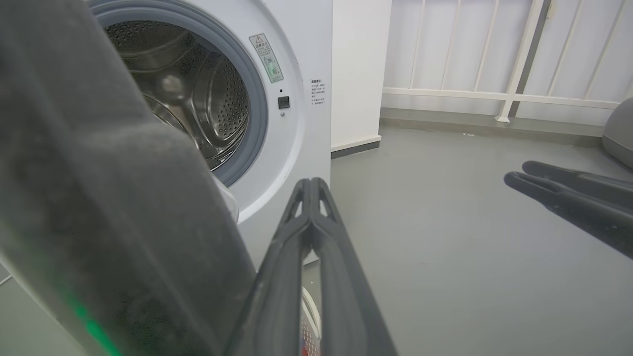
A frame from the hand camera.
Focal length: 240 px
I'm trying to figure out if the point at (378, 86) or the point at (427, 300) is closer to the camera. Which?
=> the point at (427, 300)
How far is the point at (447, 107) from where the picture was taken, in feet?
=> 5.8 feet
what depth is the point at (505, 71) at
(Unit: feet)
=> 4.9 feet
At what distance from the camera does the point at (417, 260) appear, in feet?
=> 2.3 feet
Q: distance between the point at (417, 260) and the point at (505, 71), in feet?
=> 5.0 feet
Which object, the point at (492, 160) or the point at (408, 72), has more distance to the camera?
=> the point at (408, 72)
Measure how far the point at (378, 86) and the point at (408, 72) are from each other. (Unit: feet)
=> 2.3 feet
